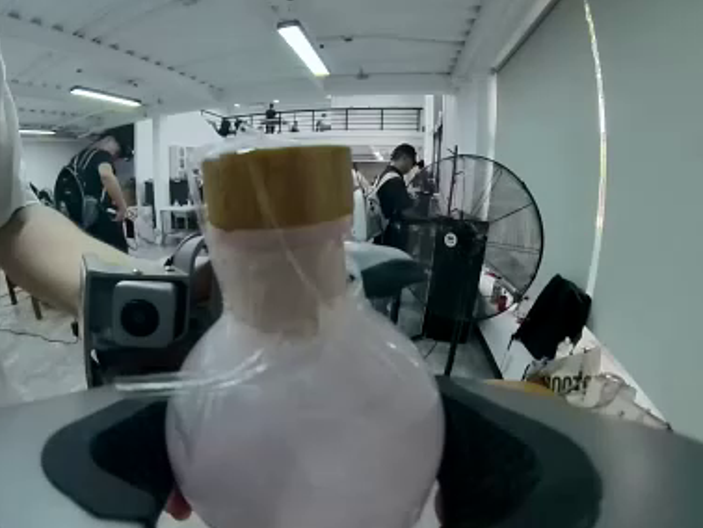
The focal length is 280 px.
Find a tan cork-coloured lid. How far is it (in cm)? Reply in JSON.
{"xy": [279, 186], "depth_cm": 6.7}
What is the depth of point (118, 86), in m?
3.669
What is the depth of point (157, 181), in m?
5.291
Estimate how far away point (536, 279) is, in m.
1.798
